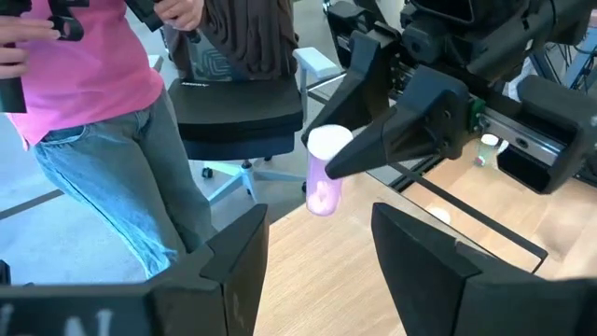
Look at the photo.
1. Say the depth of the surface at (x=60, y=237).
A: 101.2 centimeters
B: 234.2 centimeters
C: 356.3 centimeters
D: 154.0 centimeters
D: 154.0 centimeters
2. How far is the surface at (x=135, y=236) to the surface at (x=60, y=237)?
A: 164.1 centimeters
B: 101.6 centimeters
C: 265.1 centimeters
B: 101.6 centimeters
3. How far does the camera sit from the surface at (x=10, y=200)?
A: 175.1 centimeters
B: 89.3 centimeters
A: 175.1 centimeters
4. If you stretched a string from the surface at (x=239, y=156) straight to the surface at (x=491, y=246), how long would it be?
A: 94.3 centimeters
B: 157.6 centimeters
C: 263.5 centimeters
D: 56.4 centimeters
A: 94.3 centimeters
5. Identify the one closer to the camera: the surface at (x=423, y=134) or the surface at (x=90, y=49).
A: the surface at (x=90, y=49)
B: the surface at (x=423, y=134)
B: the surface at (x=423, y=134)
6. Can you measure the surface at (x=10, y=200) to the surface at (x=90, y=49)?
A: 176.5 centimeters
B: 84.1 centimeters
A: 176.5 centimeters
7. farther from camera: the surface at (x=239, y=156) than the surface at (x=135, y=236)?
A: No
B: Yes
B: Yes
